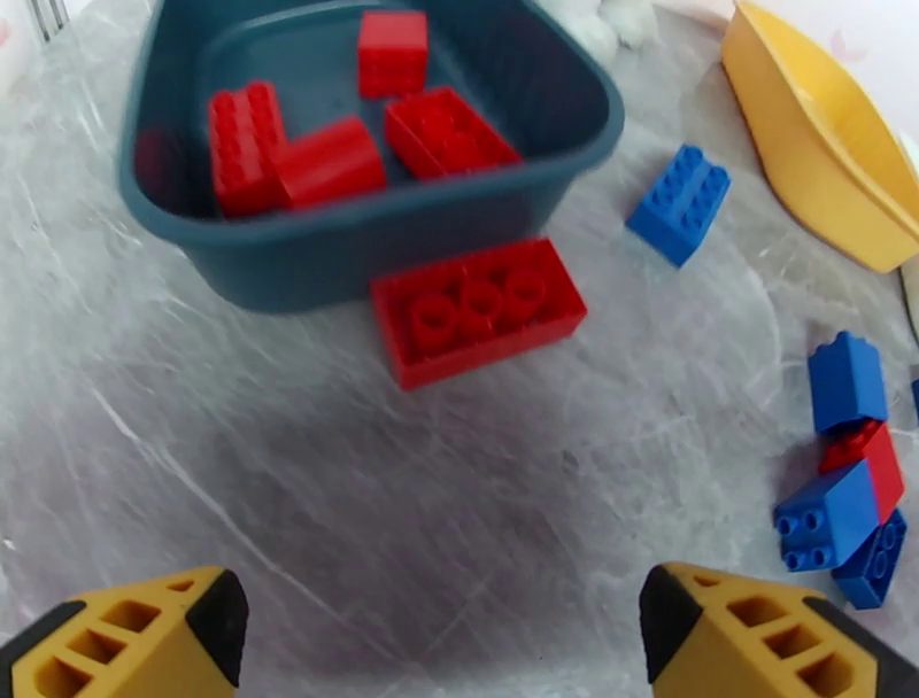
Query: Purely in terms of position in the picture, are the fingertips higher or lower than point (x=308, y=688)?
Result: In the picture, the fingertips appear higher than point (x=308, y=688).
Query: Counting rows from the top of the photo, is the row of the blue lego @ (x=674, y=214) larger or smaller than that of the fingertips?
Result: The row number is smaller for the blue lego @ (x=674, y=214).
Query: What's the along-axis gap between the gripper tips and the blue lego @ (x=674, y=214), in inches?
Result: It's 5.1 in.
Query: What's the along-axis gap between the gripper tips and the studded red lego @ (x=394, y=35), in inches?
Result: It's 6.9 in.
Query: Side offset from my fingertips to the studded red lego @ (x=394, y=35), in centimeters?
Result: About 2.5 cm to the left, I think.
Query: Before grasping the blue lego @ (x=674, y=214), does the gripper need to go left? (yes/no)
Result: no
